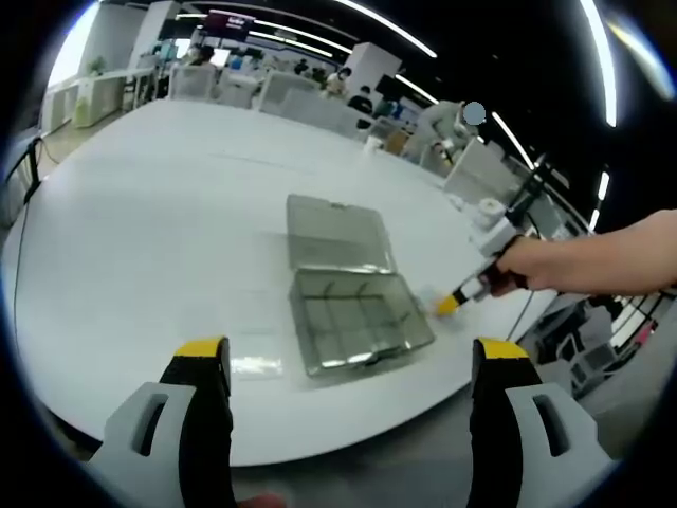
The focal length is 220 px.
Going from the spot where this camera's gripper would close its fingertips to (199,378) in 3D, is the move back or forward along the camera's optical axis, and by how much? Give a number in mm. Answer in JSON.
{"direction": "back", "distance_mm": 62}

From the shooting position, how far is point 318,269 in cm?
26.8

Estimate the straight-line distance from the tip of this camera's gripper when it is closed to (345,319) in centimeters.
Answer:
16.7

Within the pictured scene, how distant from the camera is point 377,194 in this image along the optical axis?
667 mm

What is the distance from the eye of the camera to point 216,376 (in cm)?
6.6

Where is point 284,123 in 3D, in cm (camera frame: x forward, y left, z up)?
(89.5, 29.4, 56.4)

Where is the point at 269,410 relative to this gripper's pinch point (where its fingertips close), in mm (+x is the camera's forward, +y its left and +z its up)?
(38, 72, -105)

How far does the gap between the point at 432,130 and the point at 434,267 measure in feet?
4.454

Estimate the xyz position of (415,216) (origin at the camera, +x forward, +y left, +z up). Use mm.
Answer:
(673, -208, 92)

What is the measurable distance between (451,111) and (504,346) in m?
1.826

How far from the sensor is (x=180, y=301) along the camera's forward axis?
195mm

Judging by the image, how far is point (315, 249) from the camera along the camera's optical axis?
11.71 inches

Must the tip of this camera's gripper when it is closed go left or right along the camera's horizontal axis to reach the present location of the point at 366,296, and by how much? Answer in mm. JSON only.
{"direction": "right", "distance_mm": 30}

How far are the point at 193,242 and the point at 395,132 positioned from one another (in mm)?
3027

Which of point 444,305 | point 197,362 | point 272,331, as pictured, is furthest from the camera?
point 444,305

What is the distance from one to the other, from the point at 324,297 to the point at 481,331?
1.131 feet

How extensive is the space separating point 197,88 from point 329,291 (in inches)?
84.55

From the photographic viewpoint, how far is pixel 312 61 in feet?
11.499

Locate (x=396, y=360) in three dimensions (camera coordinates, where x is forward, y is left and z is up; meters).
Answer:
(0.267, -0.064, -0.151)

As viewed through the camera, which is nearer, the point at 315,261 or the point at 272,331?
the point at 272,331

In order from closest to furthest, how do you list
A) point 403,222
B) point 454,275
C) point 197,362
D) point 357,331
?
point 197,362 → point 357,331 → point 454,275 → point 403,222

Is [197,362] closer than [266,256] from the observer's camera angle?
Yes

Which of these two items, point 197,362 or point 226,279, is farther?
point 226,279

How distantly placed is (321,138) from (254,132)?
34.4cm

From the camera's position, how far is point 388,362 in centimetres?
26.0

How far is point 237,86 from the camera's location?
178.3 centimetres

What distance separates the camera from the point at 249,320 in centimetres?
22.5
